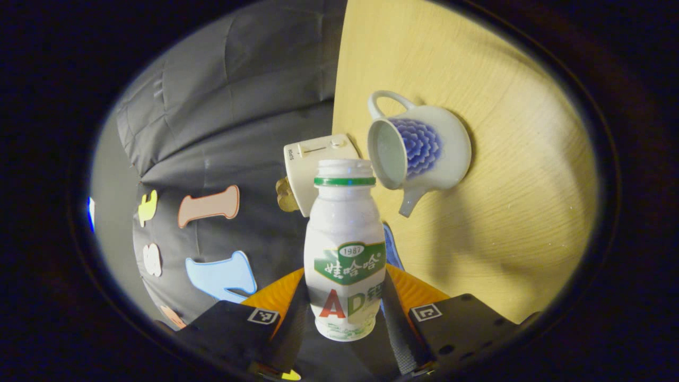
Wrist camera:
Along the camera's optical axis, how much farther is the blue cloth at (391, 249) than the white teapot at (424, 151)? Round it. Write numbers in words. Twenty-two centimetres
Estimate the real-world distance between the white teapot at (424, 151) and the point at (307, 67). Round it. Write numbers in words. Sixty-two centimetres
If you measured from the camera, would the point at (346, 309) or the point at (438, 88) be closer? The point at (346, 309)
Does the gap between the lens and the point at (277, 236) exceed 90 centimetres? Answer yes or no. No
